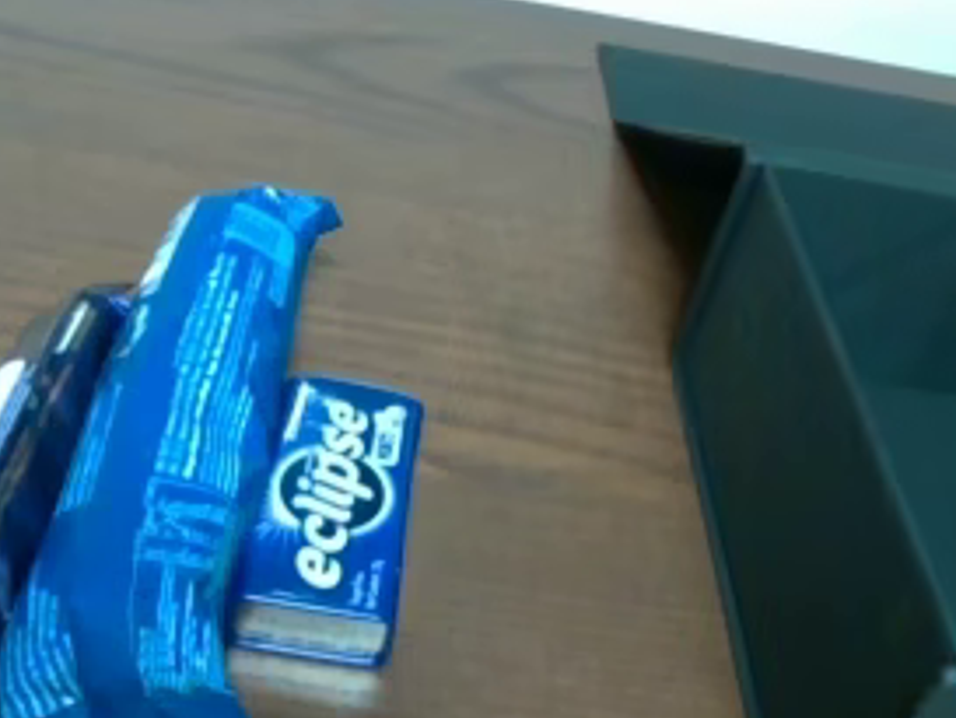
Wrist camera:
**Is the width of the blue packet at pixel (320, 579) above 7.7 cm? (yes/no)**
No

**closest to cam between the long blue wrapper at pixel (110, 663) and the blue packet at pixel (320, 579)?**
long blue wrapper

